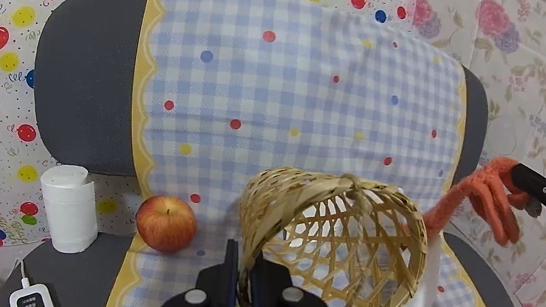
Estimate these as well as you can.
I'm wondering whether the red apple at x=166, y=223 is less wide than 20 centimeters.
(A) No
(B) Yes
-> (B)
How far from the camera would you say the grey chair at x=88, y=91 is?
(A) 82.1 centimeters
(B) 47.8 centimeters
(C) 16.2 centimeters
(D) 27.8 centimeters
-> (D)
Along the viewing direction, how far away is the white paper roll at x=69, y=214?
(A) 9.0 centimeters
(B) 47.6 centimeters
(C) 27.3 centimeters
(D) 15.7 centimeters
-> (C)
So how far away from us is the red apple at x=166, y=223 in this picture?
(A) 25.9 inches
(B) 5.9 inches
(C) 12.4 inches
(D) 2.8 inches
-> (C)
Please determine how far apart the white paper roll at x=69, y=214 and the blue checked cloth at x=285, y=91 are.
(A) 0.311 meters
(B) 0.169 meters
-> (A)
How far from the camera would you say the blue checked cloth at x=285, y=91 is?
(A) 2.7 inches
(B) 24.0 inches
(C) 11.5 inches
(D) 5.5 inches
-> (C)
